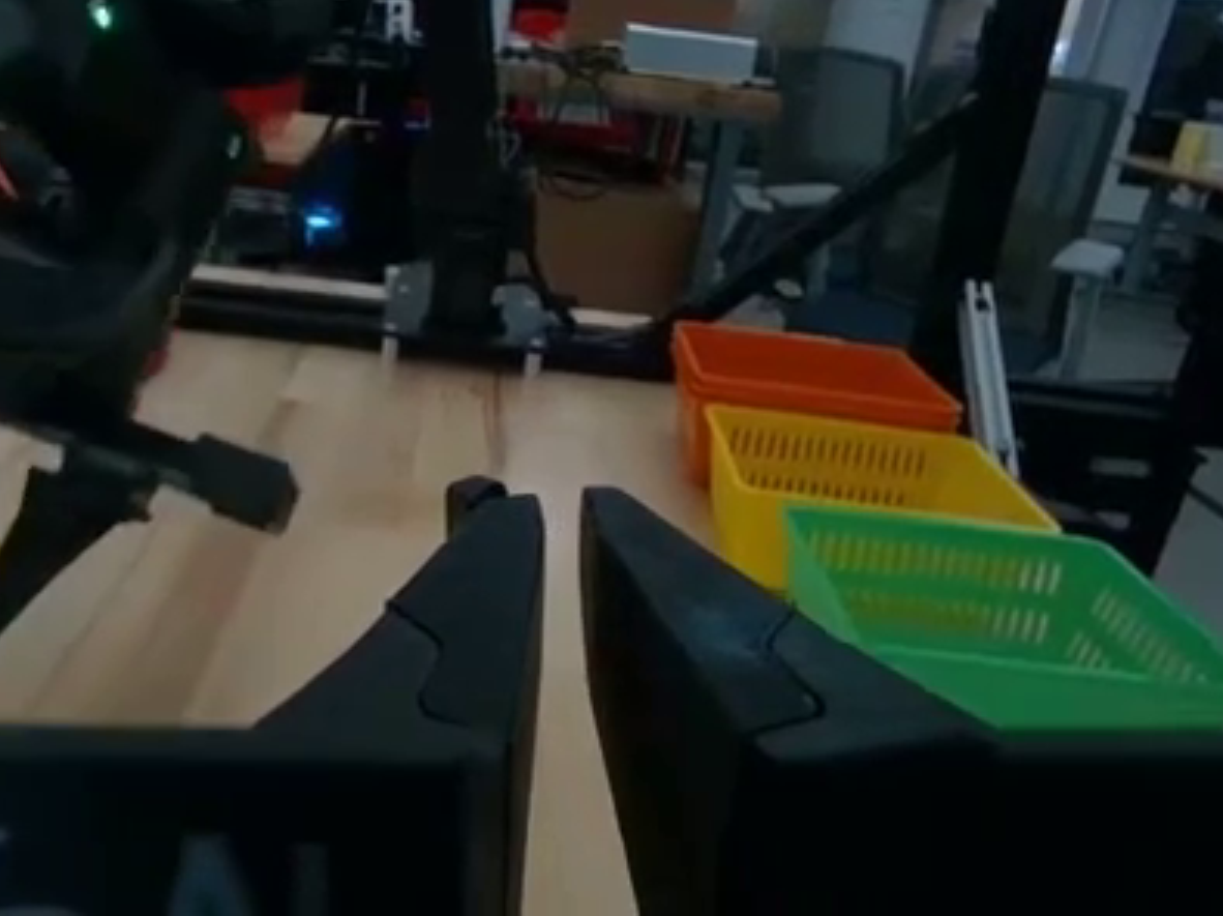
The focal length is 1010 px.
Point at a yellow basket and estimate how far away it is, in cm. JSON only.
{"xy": [793, 461], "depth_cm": 59.8}
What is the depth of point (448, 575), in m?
0.08
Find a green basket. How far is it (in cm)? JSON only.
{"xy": [1019, 622], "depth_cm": 46.9}
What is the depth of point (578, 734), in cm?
38.3
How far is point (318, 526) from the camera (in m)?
0.51
